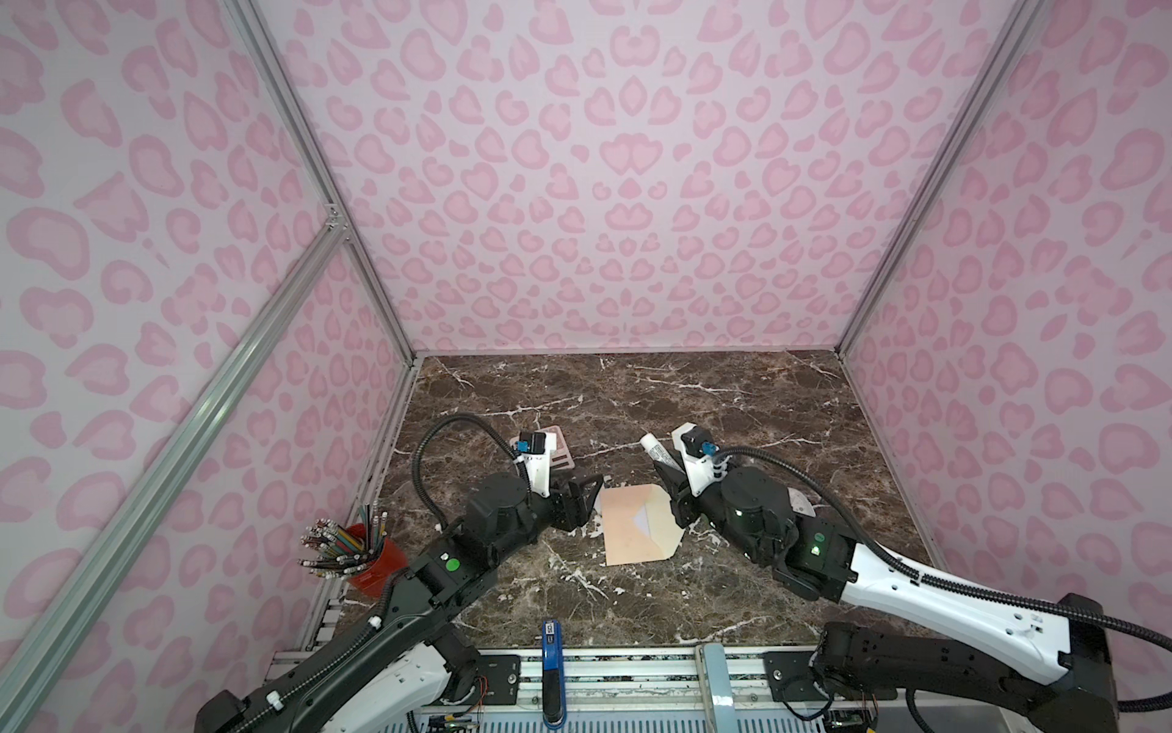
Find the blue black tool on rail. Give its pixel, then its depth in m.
(552, 636), 0.756 m
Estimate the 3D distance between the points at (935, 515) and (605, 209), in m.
0.942
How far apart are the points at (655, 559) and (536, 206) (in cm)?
76.0
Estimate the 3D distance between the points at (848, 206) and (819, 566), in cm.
79.7
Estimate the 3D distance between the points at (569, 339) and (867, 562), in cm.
90.4
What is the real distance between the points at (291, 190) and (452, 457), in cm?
59.7
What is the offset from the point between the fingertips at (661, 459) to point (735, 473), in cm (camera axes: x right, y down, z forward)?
6.5, -1.1, -17.5
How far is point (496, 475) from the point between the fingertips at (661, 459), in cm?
26.3
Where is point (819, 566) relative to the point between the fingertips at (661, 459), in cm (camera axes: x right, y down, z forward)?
14.7, 8.6, -20.7
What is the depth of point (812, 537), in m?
0.524
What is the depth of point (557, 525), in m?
0.659
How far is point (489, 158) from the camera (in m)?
0.894
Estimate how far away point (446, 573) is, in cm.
53.3
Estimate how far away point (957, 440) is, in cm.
90.1
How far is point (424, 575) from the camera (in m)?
0.528
